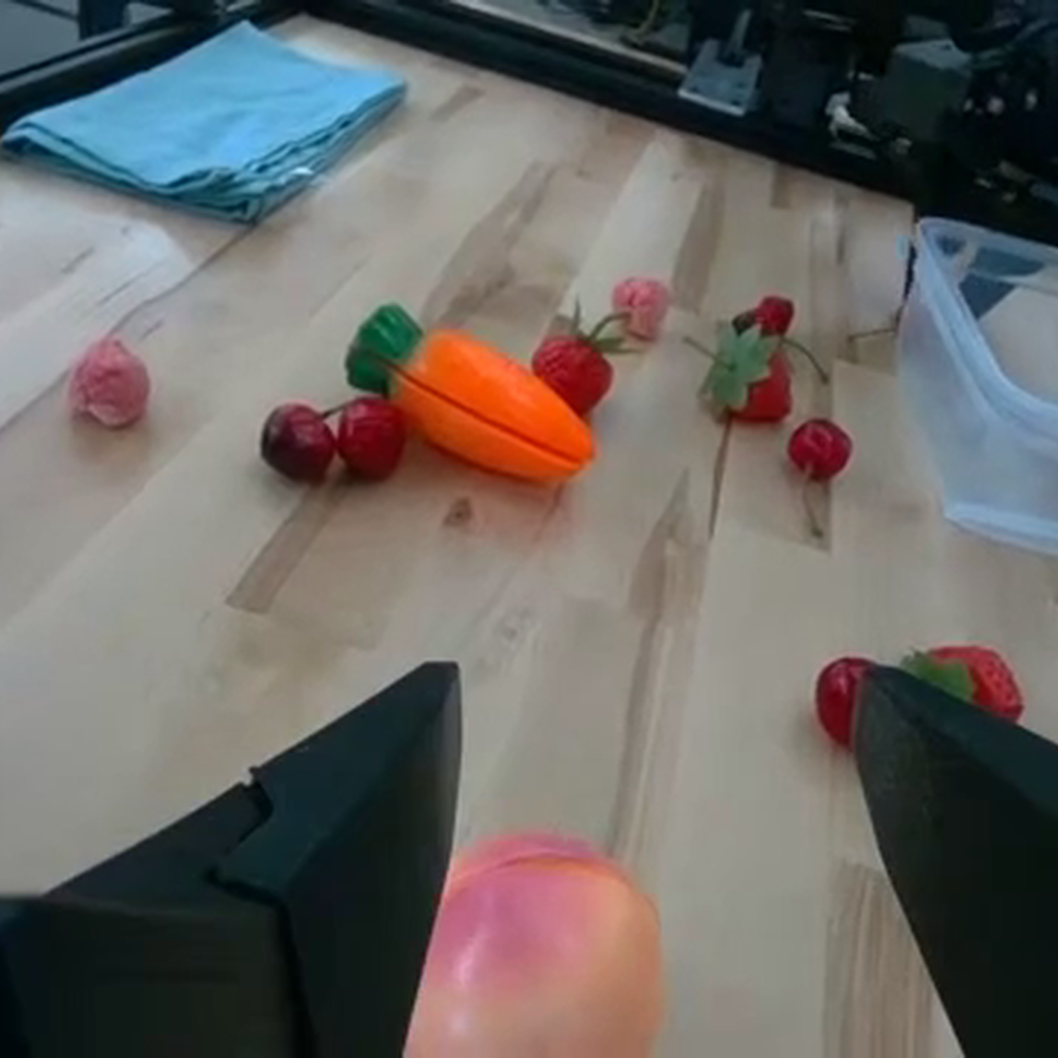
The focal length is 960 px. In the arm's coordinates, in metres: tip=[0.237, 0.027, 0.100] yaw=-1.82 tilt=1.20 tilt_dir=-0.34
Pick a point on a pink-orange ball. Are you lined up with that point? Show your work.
Pink-orange ball: at (530, 941)
Where the gripper would land if lowered vertically: (511, 1042)
Error right in the picture ≈ 0.002 m
Error up in the picture ≈ 0.017 m
Picture right, in the arm's axes = (cos(yaw), sin(yaw)) = (cos(-1.82), sin(-1.82)) = (-0.247, -0.969)
Picture up, in the arm's axes = (-sin(yaw), cos(yaw)) = (0.969, -0.247)
Move = error right × picture right + error up × picture up = 0.002 × (-0.247, -0.969) + 0.017 × (0.969, -0.247) = (0.016, -0.006) m
Goal = tip + move = (0.237, 0.027) + (0.016, -0.006) = (0.253, 0.021) m
Distance to move = √(0.016² + (-0.006)²) = 0.017 m
Lined up (within 0.02 m)? 0.017 < 0.02, so yes
